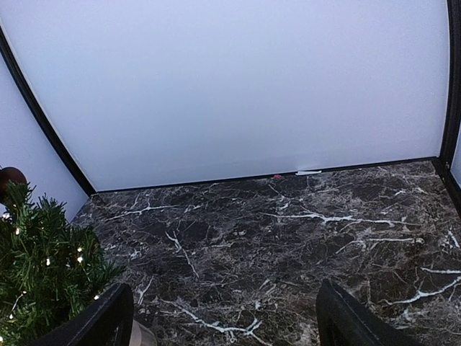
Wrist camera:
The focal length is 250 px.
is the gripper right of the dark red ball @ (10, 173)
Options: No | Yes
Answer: Yes
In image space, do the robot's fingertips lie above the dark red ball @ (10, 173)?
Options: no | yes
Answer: no
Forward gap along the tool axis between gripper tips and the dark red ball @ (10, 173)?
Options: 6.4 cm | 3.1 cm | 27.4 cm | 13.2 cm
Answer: 13.2 cm
